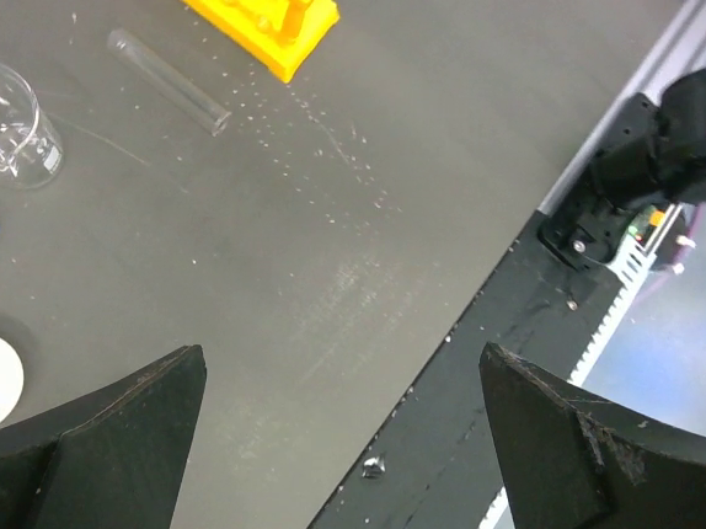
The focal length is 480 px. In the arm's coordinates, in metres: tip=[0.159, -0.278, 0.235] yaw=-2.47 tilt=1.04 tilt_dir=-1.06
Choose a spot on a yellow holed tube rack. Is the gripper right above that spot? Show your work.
Yellow holed tube rack: pixel (279, 31)
Where the gripper would land: (264, 363)
Error right in the image ≈ 0.000 m
Error up in the image ≈ 0.245 m
Image right, in the arm's axes = (cos(yaw), sin(yaw)) = (cos(-2.47), sin(-2.47)) = (-0.783, -0.622)
Image up, in the arm's axes = (-sin(yaw), cos(yaw)) = (0.622, -0.783)
Move = error right · image right + error up · image up = 0.000 · (-0.783, -0.622) + 0.245 · (0.622, -0.783) = (0.152, -0.192) m
Target = tip + move = (0.159, -0.278) + (0.152, -0.192) = (0.311, -0.470) m
Length of the move = √(0.152² + (-0.192)²) = 0.245 m
Lined up (within 0.02 m)? 0.245 ≥ 0.02, so no
